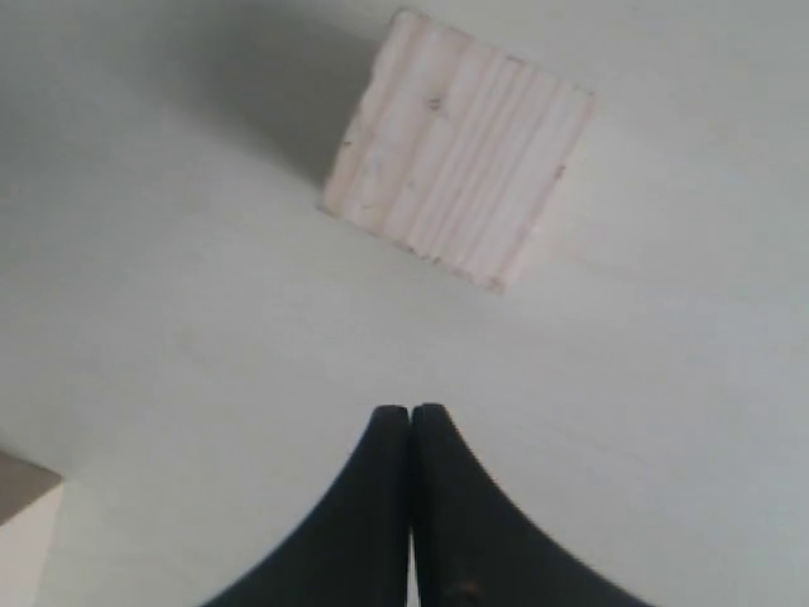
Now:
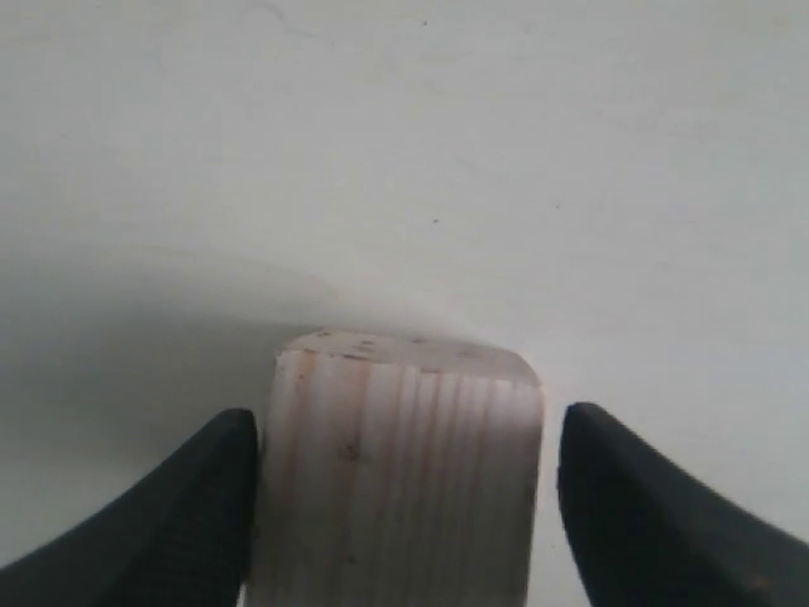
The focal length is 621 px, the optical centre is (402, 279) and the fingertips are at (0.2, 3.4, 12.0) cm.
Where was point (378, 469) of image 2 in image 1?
[451, 123]
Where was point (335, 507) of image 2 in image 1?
[410, 142]
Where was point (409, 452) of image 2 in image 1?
[480, 117]
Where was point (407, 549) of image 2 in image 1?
[454, 188]
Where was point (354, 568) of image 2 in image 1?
[411, 191]
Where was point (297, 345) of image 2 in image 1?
[414, 9]
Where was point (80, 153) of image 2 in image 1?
out of view
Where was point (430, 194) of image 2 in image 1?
out of view
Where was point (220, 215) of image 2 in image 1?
out of view
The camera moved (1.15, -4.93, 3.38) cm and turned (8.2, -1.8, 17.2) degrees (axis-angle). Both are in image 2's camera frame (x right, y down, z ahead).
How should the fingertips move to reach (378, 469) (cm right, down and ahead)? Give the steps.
In image 1: (451, 123)
Lens distortion: small
Without the rotation = (451, 123) rotated by (-8.2, 1.8, -17.2) degrees = (435, 203)
Parallax in y = 203 - 469 = -266 px
Pixels from centre = 203 - 279 = -76 px
Depth = (focal length * move down - pixels from centre * move ahead) / parallax = (621 * (-4.93) - (-76) * 3.38) / (-266) = (-3061.53 - (-256.88)) / (-266) = -2804.65 / (-266) = 10.5 cm
Right of the camera = (x - centre x) * depth / focal length = (378 - 402) * 10.5 / 621 = -0.4 cm
Down from the camera = (y - centre y) * depth / focal length = (469 - 279) * 10.5 / 621 = 3.2 cm
From the fingertips = (right, down, depth) - fingertips = (-0.4, 3.2, 10.5) - (0.2, 3.4, 12.0) = (-0.6, -0.2, -1.5) cm
Between the fingers? yes
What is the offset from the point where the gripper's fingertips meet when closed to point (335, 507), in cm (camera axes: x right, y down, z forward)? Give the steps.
In image 1: (410, 142)
Lens distortion: small
Without the rotation = (410, 142) rotated by (-8.2, 1.8, -17.2) degrees = (402, 232)
Parallax in y = 232 - 507 = -275 px
Pixels from centre = 232 - 279 = -47 px
Depth = (focal length * move down - pixels from centre * move ahead) / parallax = (621 * (-4.93) - (-47) * 3.38) / (-275) = (-3061.53 - (-158.86)) / (-275) = -2902.67 / (-275) = 10.6 cm
Right of the camera = (x - centre x) * depth / focal length = (335 - 402) * 10.6 / 621 = -1.1 cm
Down from the camera = (y - centre y) * depth / focal length = (507 - 279) * 10.6 / 621 = 3.9 cm
From the fingertips = (right, down, depth) - fingertips = (-1.1, 3.9, 10.6) - (0.2, 3.4, 12.0) = (-1.3, 0.5, -1.4) cm
Between the fingers? yes
